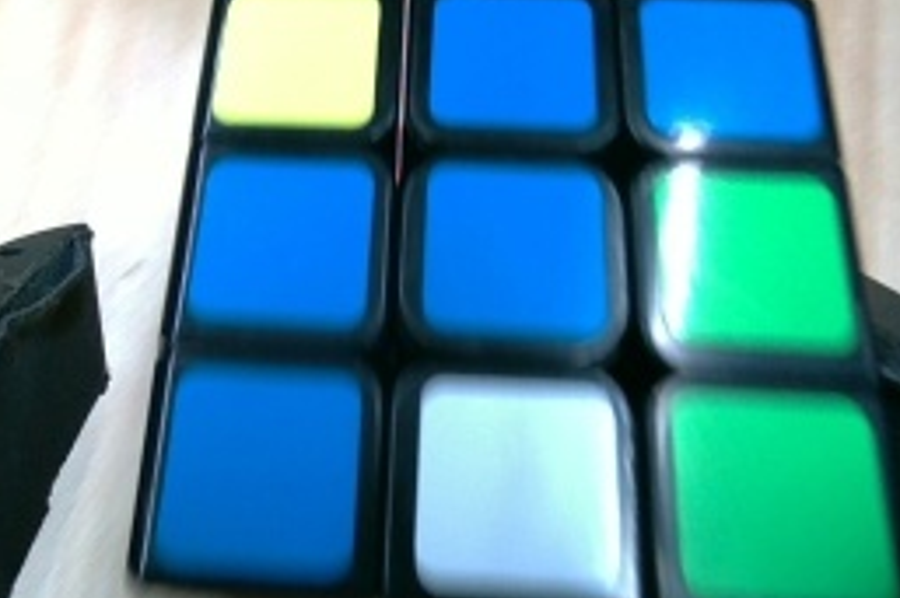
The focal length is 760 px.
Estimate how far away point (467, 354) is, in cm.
5.5
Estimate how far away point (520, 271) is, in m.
0.056
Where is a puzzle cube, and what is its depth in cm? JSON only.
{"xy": [516, 288], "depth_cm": 5.6}
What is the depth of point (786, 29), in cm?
6.3
